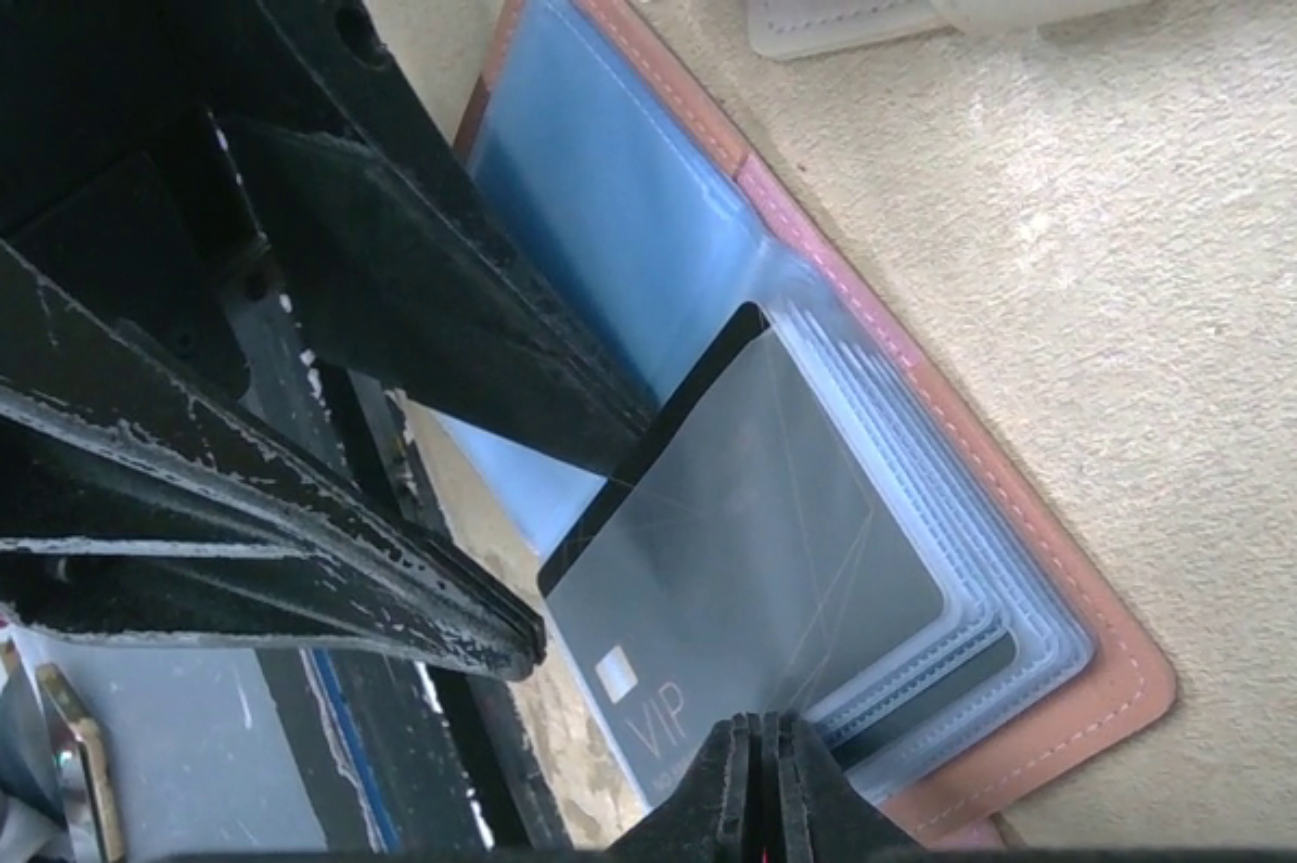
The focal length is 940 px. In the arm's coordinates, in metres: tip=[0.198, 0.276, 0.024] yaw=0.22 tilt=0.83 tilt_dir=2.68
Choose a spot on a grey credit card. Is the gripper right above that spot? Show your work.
Grey credit card: pixel (734, 575)
Spot straight below the gripper: (846, 715)
Error right in the image ≈ -0.014 m
Error up in the image ≈ 0.027 m
Image right, in the arm's axes = (cos(yaw), sin(yaw)) = (cos(0.22), sin(0.22)) = (0.976, 0.218)
Image up, in the arm's axes = (-sin(yaw), cos(yaw)) = (-0.218, 0.976)
Move = error right × image right + error up × image up = -0.014 × (0.976, 0.218) + 0.027 × (-0.218, 0.976) = (-0.020, 0.023) m
Target = tip + move = (0.198, 0.276) + (-0.020, 0.023) = (0.178, 0.299) m
Length of the move = √((-0.020)² + 0.023²) = 0.030 m
Lined up (within 0.02 m)? 0.030 ≥ 0.02, so no
